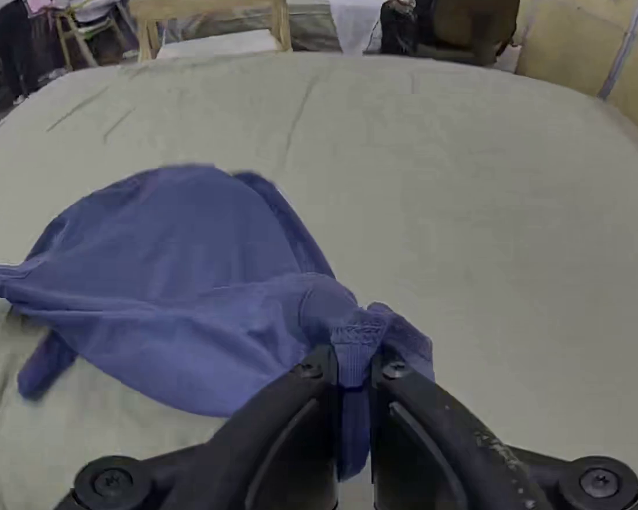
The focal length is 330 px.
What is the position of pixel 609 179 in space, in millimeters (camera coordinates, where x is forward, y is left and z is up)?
(443, -546, 123)

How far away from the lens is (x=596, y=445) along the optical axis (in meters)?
0.20

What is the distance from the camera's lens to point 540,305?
1.001 ft

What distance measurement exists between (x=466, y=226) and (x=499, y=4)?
48.13 inches

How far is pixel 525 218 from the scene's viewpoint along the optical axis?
1.270 feet

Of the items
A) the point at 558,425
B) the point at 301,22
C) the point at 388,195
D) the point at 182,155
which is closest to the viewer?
the point at 558,425

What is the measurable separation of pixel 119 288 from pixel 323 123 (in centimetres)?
41.5

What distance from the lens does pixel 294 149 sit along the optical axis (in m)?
0.49

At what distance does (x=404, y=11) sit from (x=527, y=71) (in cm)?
113.1

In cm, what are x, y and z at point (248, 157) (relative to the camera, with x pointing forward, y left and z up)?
(48.0, 10.9, 14.5)

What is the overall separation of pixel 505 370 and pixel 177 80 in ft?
2.88

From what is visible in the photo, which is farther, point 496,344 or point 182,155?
point 182,155

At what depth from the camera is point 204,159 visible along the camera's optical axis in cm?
48.0

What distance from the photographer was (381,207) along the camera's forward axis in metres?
0.41

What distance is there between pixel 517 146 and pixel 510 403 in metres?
0.46

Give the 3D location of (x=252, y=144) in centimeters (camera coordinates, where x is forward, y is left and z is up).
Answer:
(50.2, 11.0, 17.5)

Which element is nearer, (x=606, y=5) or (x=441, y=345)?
(x=441, y=345)

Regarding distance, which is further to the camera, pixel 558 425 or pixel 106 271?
pixel 106 271

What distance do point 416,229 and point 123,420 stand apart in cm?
37.0

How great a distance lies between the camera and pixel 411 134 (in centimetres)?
51.9

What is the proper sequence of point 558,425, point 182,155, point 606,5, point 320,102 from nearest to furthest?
1. point 558,425
2. point 182,155
3. point 320,102
4. point 606,5

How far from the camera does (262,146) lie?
0.50m

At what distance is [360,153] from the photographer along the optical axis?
0.48 metres
